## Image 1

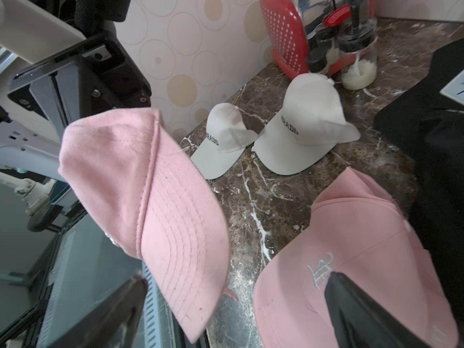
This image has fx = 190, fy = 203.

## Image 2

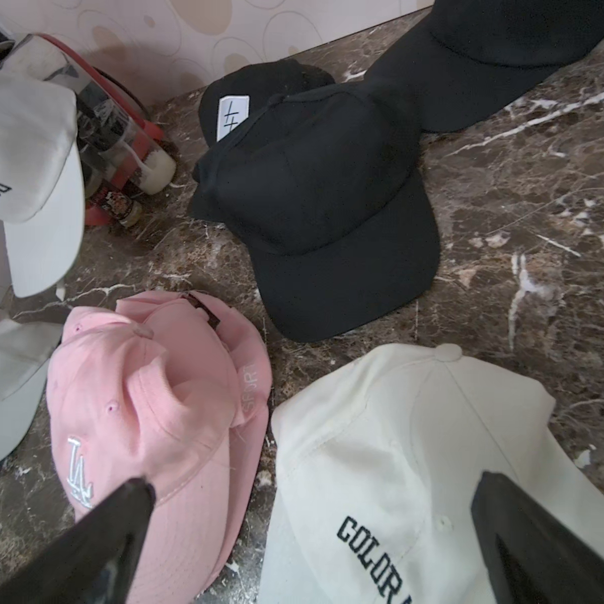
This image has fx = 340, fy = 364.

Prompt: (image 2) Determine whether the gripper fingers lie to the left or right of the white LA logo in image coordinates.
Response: right

